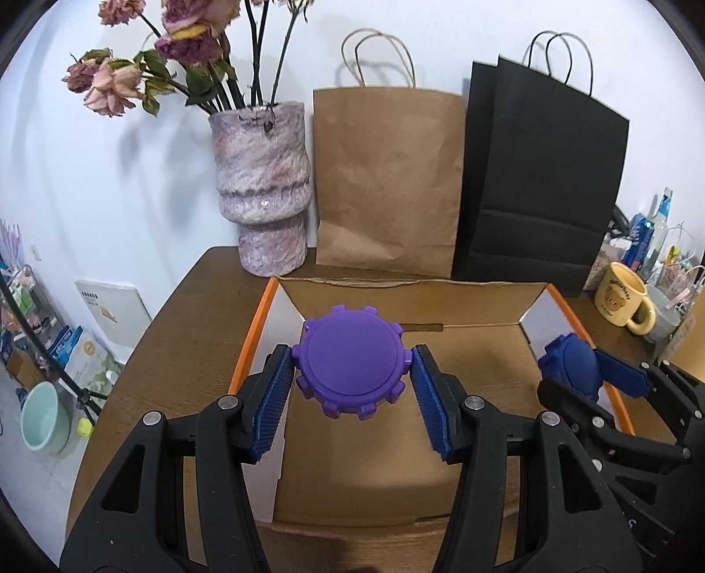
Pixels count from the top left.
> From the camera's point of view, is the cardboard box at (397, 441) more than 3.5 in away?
Yes.
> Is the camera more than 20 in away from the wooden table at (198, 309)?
No.
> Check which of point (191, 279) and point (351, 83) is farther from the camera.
point (191, 279)
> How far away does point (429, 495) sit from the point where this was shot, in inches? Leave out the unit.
6.3
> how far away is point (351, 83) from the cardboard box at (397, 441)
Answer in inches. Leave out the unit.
17.1
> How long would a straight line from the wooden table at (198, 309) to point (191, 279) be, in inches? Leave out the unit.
3.2
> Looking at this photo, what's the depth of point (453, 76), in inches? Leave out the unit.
11.4
